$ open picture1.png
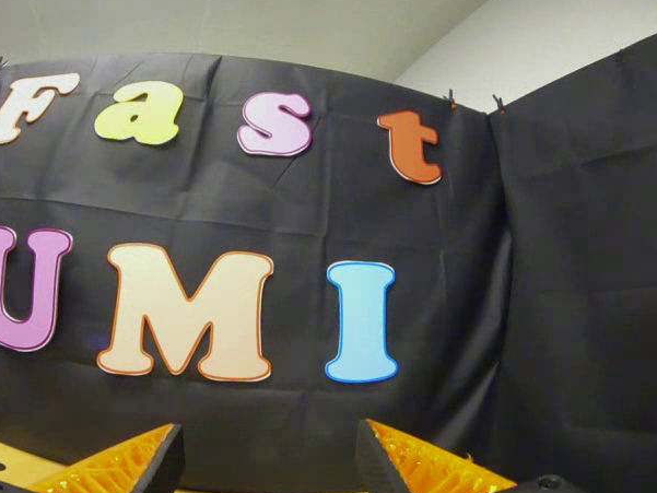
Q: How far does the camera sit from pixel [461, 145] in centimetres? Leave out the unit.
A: 108.1
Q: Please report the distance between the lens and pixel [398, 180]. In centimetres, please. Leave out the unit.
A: 93.6
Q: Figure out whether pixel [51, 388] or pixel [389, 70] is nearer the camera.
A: pixel [51, 388]
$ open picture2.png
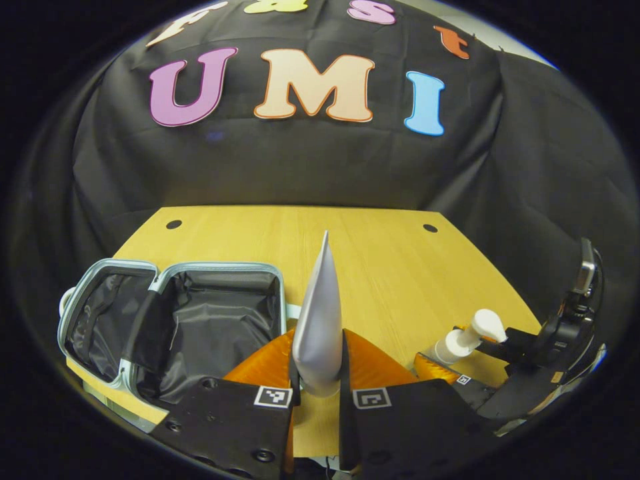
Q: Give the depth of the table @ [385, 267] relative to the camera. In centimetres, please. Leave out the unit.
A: 47.9
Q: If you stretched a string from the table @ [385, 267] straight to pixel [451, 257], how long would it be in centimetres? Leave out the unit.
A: 23.3
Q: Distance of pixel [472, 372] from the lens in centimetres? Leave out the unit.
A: 23.2
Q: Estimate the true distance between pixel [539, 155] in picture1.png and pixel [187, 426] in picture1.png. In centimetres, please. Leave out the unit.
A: 130.5
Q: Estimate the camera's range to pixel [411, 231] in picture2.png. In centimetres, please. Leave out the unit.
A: 63.3
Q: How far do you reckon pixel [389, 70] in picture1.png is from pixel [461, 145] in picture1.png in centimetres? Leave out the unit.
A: 181.5
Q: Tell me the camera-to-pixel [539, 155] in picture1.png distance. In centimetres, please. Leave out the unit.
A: 97.0
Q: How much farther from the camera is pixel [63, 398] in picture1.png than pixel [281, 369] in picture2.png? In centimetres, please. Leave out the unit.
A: 41.6
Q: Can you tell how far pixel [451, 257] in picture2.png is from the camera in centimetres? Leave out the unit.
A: 52.9
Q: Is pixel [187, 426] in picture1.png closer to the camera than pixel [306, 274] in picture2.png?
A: No.
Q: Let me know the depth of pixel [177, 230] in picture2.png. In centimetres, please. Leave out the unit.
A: 54.5
